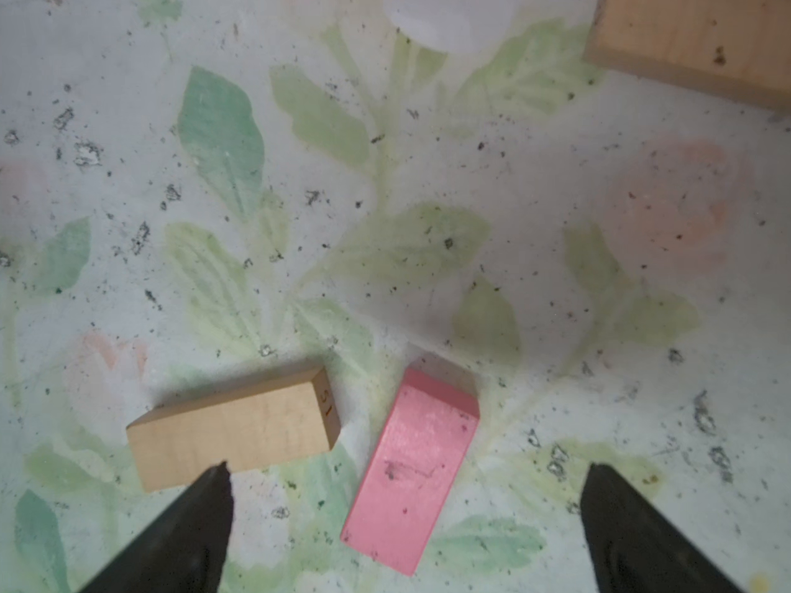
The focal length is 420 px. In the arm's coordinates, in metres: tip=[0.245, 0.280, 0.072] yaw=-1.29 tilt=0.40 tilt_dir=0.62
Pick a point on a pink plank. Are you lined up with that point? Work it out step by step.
Pink plank: at (429, 429)
Spot straight below the gripper: (422, 397)
Offset right in the image ≈ 0.002 m
Offset up in the image ≈ -0.010 m
Image right, in the arm's axes = (cos(yaw), sin(yaw)) = (cos(-1.29), sin(-1.29)) = (0.277, -0.961)
Image up, in the arm's axes = (-sin(yaw), cos(yaw)) = (0.961, 0.277)
Move = offset right × image right + offset up × image up = 0.002 × (0.277, -0.961) + (-0.010) × (0.961, 0.277) = (-0.009, -0.005) m
Goal = tip + move = (0.245, 0.280) + (-0.009, -0.005) = (0.236, 0.275) m
Length of the move = √((-0.009)² + (-0.005)²) = 0.010 m
Lined up (within 0.02 m)? 0.010 < 0.02, so yes
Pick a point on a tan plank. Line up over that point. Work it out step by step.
Tan plank: at (769, 49)
Spot straight below the gripper: (422, 397)
Offset right in the image ≈ 0.100 m
Offset up in the image ≈ 0.101 m
Image right, in the arm's axes = (cos(yaw), sin(yaw)) = (cos(-1.29), sin(-1.29)) = (0.277, -0.961)
Image up, in the arm's axes = (-sin(yaw), cos(yaw)) = (0.961, 0.277)
Move = offset right × image right + offset up × image up = 0.100 × (0.277, -0.961) + 0.101 × (0.961, 0.277) = (0.125, -0.068) m
Goal = tip + move = (0.245, 0.280) + (0.125, -0.068) = (0.370, 0.212) m
Length of the move = √(0.125² + (-0.068)²) = 0.142 m
Lined up to begin with (within 0.02 m)? 0.142 ≥ 0.02, so no
